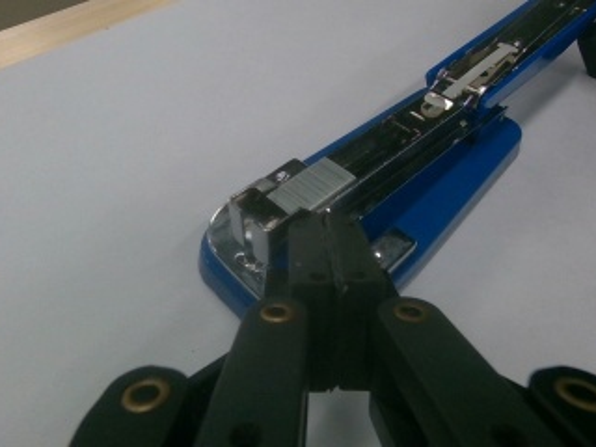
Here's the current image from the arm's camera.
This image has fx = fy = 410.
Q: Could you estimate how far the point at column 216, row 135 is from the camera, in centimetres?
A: 17.7 centimetres.
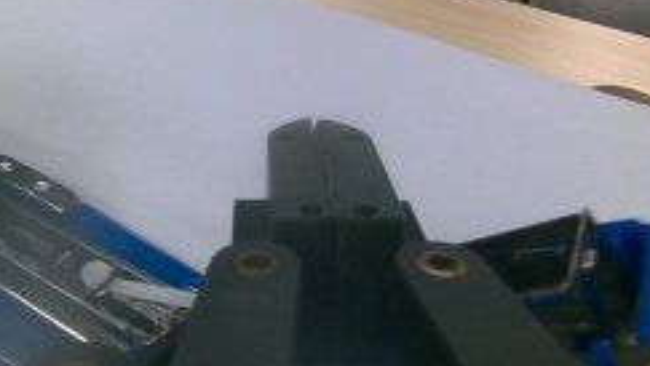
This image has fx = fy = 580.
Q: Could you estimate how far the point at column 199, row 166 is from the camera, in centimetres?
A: 21.9 centimetres.
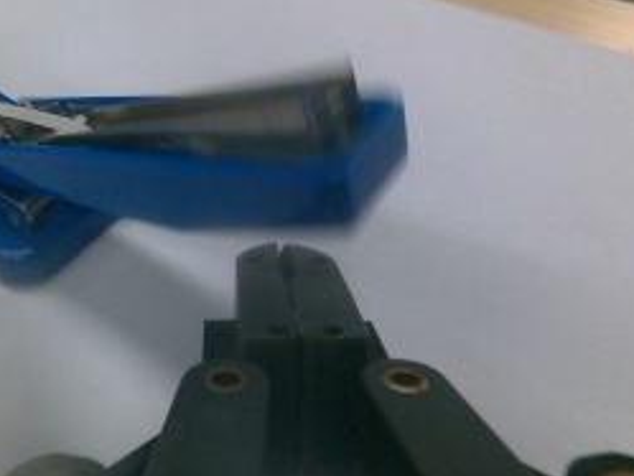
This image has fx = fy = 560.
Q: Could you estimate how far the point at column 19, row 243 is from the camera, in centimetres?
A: 13.5 centimetres.
